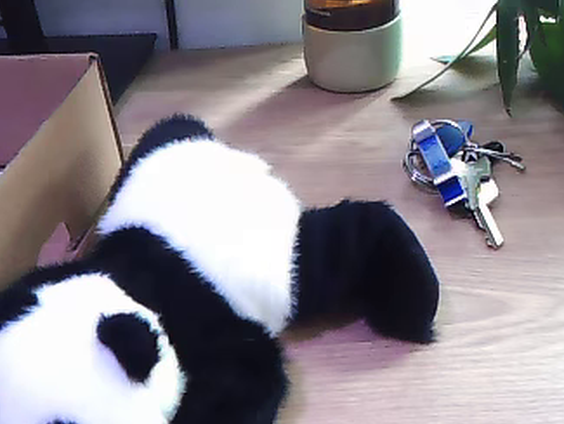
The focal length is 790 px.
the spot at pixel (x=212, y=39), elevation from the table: 0 centimetres
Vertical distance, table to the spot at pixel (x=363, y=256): 3 centimetres
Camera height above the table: 22 centimetres
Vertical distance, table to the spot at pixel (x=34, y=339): 5 centimetres
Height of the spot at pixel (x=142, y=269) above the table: 5 centimetres
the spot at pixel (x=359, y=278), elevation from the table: 2 centimetres
